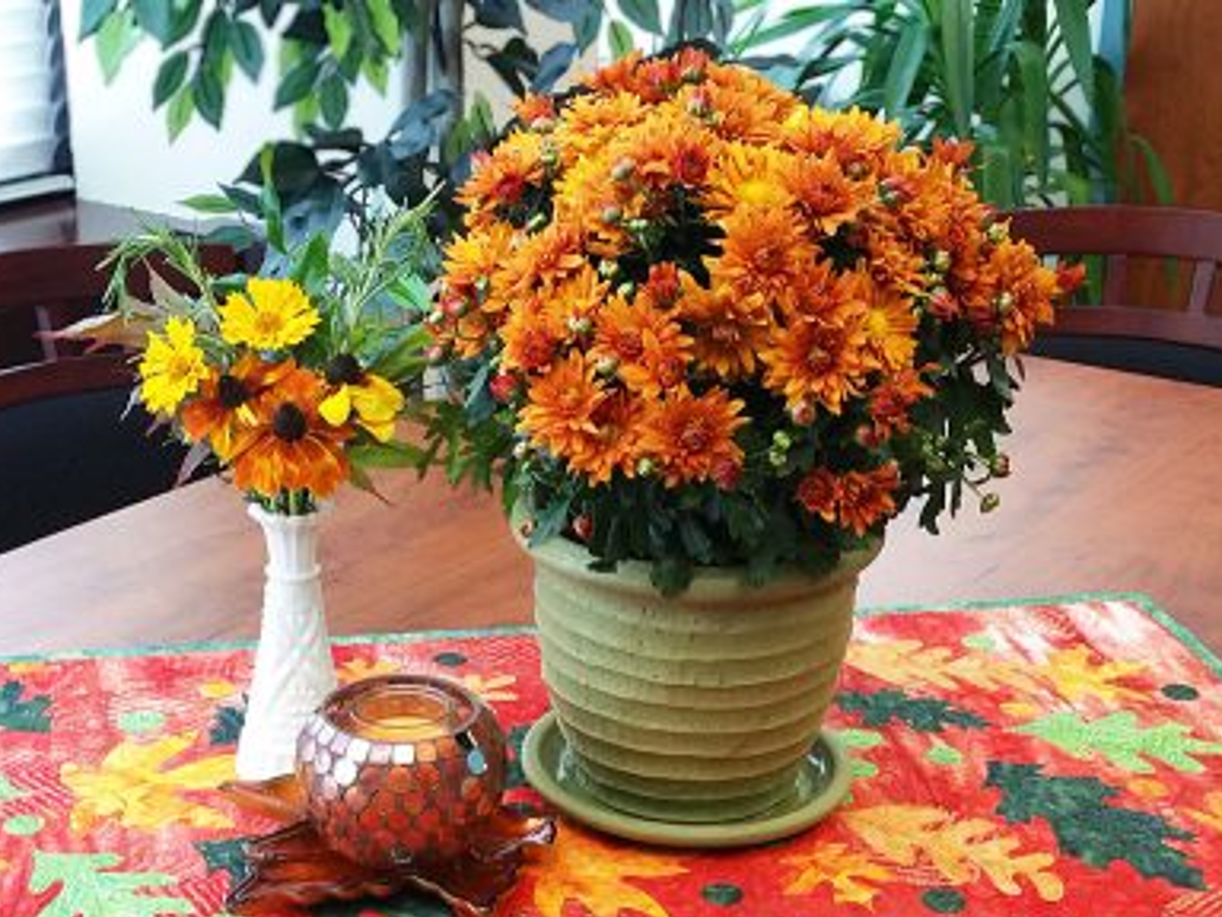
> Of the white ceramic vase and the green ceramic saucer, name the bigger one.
the green ceramic saucer
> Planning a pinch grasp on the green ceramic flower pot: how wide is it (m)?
0.17 m
